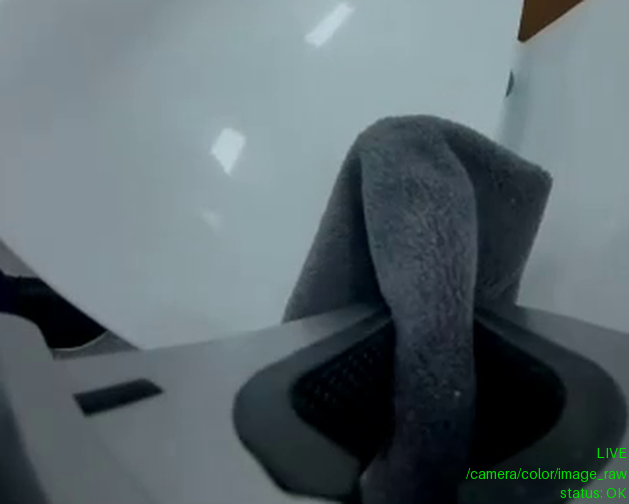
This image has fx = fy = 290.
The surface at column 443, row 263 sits 8.8 cm from the camera.
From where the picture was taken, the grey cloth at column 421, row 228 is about 9.0 cm away.
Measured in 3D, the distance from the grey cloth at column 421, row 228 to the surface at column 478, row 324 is 3.5 cm.
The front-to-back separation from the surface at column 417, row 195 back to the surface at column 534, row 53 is 9.0 cm.
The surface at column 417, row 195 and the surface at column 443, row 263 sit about 2.3 cm from each other.
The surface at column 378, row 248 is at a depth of 9.8 cm.
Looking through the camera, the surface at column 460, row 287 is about 8.8 cm away.
